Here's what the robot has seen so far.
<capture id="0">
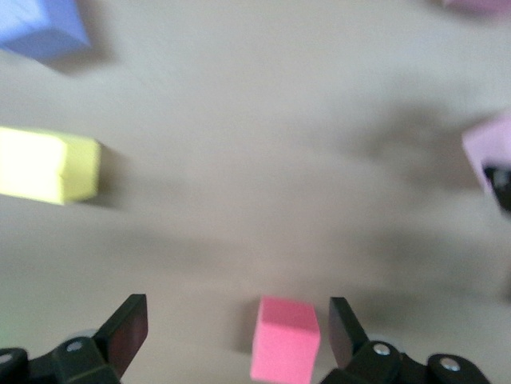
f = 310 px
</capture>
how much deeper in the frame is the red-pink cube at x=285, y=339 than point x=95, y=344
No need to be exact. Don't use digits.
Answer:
one hundred eighty-six millimetres
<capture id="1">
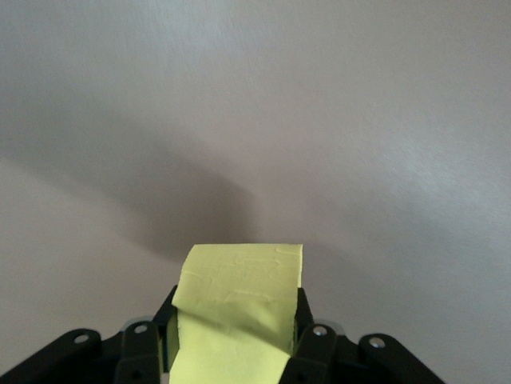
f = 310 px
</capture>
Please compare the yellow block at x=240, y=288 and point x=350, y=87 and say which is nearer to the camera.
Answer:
the yellow block at x=240, y=288
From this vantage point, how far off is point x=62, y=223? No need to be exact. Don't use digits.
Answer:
two hundred fifty-seven millimetres
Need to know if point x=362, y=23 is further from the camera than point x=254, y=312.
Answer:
yep
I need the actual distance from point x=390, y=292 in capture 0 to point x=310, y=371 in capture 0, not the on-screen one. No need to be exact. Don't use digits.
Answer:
one hundred twenty-four millimetres
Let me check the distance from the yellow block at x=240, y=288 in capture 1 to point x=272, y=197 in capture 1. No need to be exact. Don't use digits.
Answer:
one hundred fifteen millimetres
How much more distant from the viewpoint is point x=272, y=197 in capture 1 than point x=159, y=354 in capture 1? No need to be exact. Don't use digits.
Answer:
one hundred forty-three millimetres
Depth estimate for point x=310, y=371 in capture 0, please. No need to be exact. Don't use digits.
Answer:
two hundred ninety-nine millimetres
